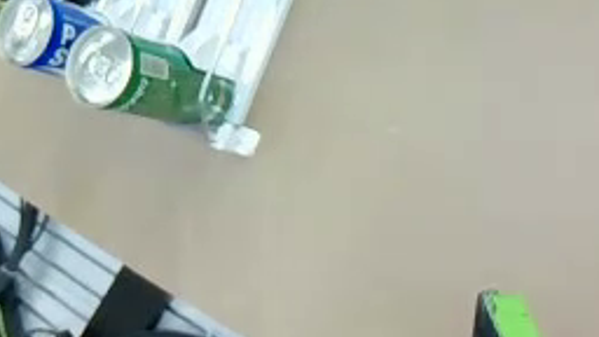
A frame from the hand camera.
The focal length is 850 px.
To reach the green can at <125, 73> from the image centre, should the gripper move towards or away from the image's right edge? Away from
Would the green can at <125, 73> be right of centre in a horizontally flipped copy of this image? Yes
